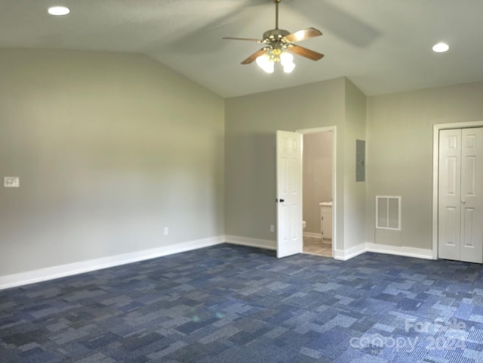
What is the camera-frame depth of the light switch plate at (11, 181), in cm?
442.6
